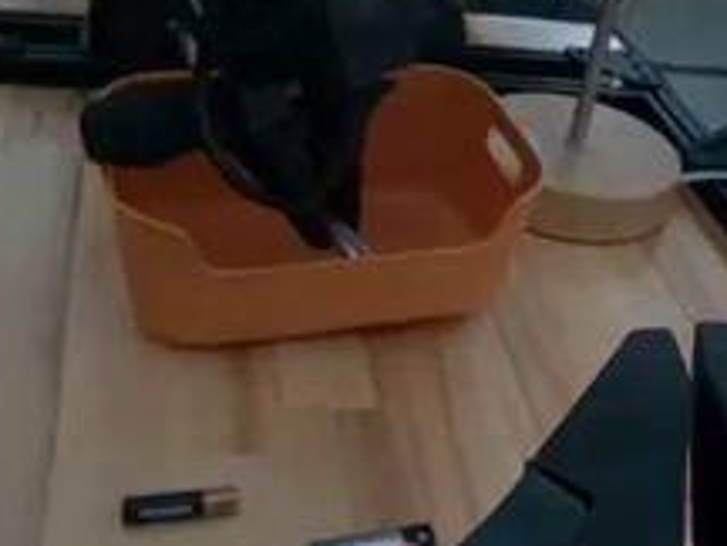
Q1. Would the spot at 173,342 be farther from the viewpoint than the spot at 560,227? Format: JSON
A1. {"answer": false}

Q2. How much distance separates the camera from the spot at 223,328 in m? A rough figure will do. Format: JSON
A2. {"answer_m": 0.53}

Q3. Please tell me the depth of the spot at 217,476 as seen from the camera. [m] A rough figure will do. Format: JSON
A3. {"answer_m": 0.47}

Q4. Guess how far the spot at 392,392 is from the lens. [m] A rough figure will do. Format: JSON
A4. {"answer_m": 0.52}

Q5. In this picture, how far from the camera is the spot at 698,274 in m? A rough figure will do. Format: JSON
A5. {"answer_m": 0.63}

